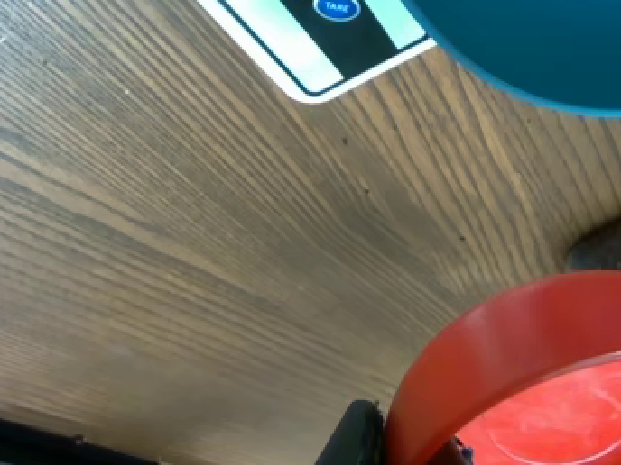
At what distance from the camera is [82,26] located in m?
0.219

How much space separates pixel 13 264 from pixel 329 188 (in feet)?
0.516

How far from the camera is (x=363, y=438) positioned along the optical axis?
7.8 cm

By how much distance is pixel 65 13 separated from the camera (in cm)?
21.5

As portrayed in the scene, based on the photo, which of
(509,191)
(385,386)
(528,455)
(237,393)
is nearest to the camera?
(528,455)

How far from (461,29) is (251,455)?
18.97 inches

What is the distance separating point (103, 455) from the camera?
1.548ft

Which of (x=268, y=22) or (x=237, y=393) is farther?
(x=237, y=393)

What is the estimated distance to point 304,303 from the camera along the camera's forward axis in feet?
1.202

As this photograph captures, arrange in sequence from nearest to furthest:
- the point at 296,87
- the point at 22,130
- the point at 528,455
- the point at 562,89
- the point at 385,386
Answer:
1. the point at 528,455
2. the point at 562,89
3. the point at 296,87
4. the point at 22,130
5. the point at 385,386

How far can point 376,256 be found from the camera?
341 mm

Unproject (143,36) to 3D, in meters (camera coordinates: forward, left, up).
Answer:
(0.224, 0.060, 0.071)

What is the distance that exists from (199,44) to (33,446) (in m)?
0.331

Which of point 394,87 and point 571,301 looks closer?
point 571,301

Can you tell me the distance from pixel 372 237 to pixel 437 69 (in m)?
0.110

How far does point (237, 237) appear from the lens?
312mm

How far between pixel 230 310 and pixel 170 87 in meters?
0.160

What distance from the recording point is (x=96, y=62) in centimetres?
23.0

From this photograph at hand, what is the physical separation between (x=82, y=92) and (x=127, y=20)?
0.037 metres

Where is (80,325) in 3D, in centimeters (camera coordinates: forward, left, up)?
(35.4, 12.7, -5.2)

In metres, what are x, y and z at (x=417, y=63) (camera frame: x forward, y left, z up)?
(0.243, -0.046, 0.071)

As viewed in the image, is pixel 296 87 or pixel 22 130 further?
pixel 22 130

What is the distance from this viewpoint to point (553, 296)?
77 mm
